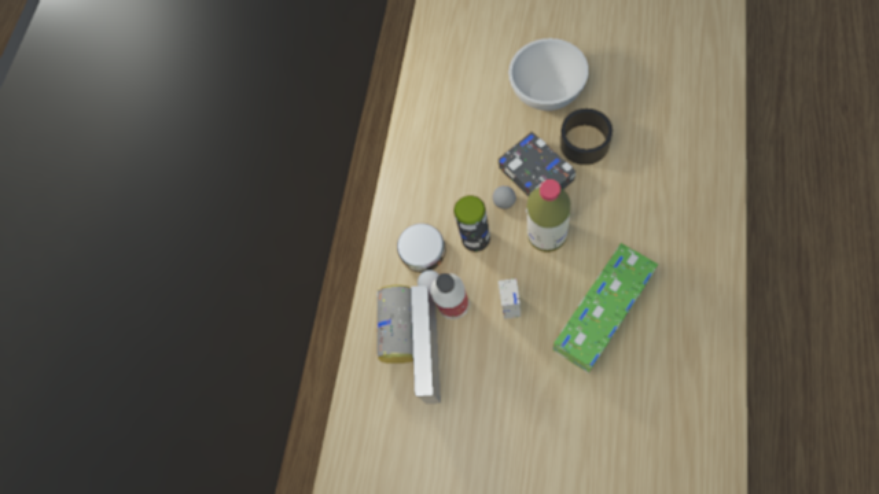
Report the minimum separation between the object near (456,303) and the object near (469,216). 7.3 cm
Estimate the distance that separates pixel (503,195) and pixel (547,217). 14.8 cm
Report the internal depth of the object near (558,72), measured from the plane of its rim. 6.8 cm
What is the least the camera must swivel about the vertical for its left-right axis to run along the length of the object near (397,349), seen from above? 88°
